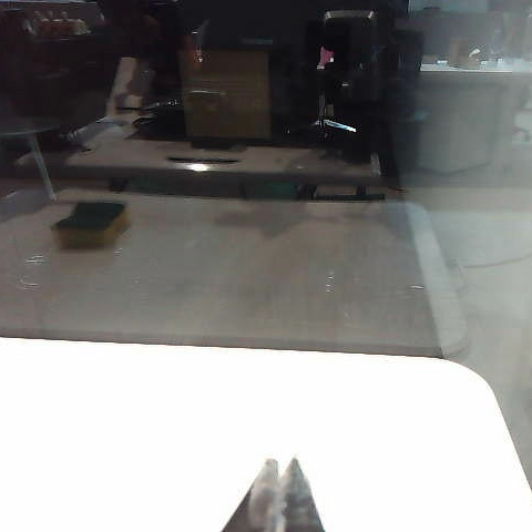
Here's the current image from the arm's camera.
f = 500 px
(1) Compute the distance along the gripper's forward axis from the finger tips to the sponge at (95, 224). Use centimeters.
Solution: 33.4 centimeters along the approach axis.
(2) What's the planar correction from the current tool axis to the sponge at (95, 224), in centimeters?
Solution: Go 20.7 centimeters to the left and 12.2 centimeters down.
